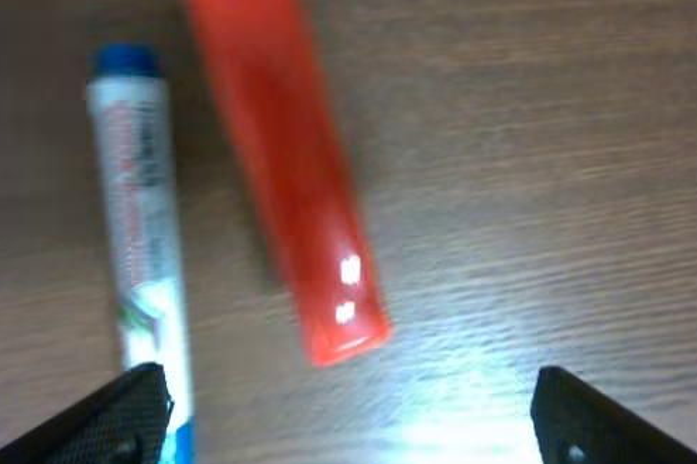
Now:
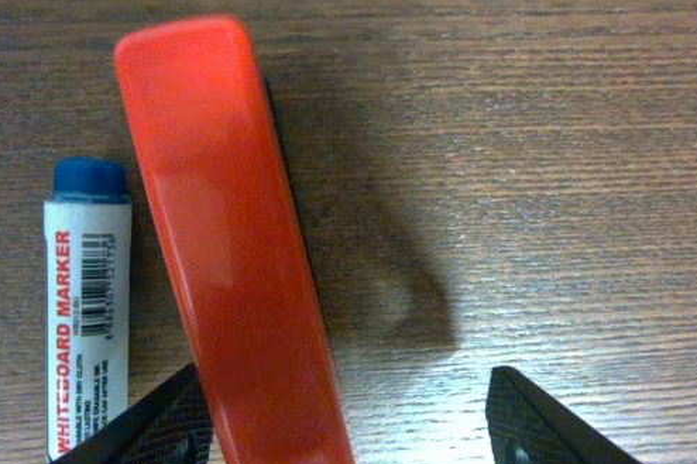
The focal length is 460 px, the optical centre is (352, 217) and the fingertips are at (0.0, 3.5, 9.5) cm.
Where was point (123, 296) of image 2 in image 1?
[169, 155]
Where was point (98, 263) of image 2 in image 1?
[150, 127]
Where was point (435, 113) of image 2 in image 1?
[400, 0]
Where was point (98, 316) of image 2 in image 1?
[154, 171]
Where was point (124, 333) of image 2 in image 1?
[173, 183]
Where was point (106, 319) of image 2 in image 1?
[160, 173]
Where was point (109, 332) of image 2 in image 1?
[163, 184]
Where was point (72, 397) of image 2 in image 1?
[143, 235]
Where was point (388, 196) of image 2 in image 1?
[370, 70]
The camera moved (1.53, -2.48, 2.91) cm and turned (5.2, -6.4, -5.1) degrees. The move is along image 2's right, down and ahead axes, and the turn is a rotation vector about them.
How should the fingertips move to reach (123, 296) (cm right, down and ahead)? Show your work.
Same point in image 1: (169, 155)
Lens distortion: small
With the camera's turn undone = (169, 155) rotated by (-5.2, 6.4, 5.1) degrees = (232, 186)
Disparity in y = 186 - 296 = -110 px
Pixels from centre = 186 - 217 = -31 px
Depth = (focal length · move down - pixels from centre · move ahead) / disparity = (460 · (-2.48) - (-31) · 2.91) / (-110) = (-1140.8 - (-90.21)) / (-110) = -1050.59 / (-110) = 9.6 cm
Right of the camera = (x - centre x) · depth / focal length = (123 - 352) · 9.6 / 460 = -4.8 cm
Down from the camera = (y - centre y) · depth / focal length = (296 - 217) · 9.6 / 460 = 1.6 cm
Offset = (right, down, depth) - fingertips = (-4.8, 1.6, 9.6) - (0.0, 3.5, 9.5) = (-4.8, -1.9, 0.1) cm
Between the fingers? maybe
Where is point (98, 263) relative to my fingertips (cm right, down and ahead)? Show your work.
Same point in image 1: (150, 127)
Lens distortion: small
With the camera's turn undone = (150, 127) rotated by (-5.2, 6.4, 5.1) degrees = (217, 158)
Disparity in x = 217 - 98 = 119 px
Pixels from centre = 217 - 352 = -135 px
Depth = (focal length · move right - pixels from centre · move ahead) / disparity = (460 · 1.53 - (-135) · 2.91) / 119 = (703.8 - (-392.85)) / 119 = 1096.65 / 119 = 9.2 cm
Right of the camera = (x - centre x) · depth / focal length = (98 - 352) · 9.2 / 460 = -5.1 cm
Down from the camera = (y - centre y) · depth / focal length = (263 - 217) · 9.2 / 460 = 0.9 cm
Offset = (right, down, depth) - fingertips = (-5.1, 0.9, 9.2) - (0.0, 3.5, 9.5) = (-5.1, -2.6, -0.3) cm
Between the fingers? no
